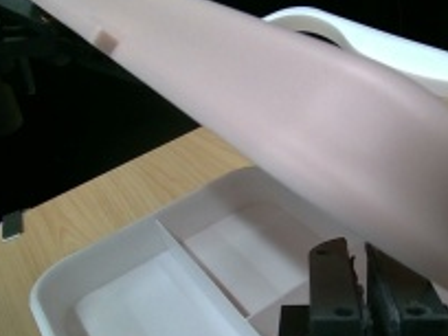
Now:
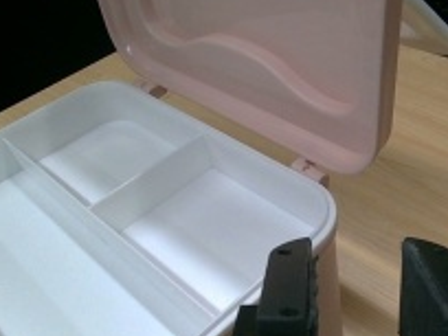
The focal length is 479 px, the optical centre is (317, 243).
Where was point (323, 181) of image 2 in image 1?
out of view
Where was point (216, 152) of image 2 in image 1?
hidden
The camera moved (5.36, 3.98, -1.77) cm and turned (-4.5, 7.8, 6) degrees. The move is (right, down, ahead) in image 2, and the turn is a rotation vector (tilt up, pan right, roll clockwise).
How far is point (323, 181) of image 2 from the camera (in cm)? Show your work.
Same point in image 1: out of view, so can't triangulate
Estimated depth ≈ 23.1 cm
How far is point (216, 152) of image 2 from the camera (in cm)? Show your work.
Same point in image 1: hidden, so can't triangulate
Estimated depth ≈ 26.8 cm
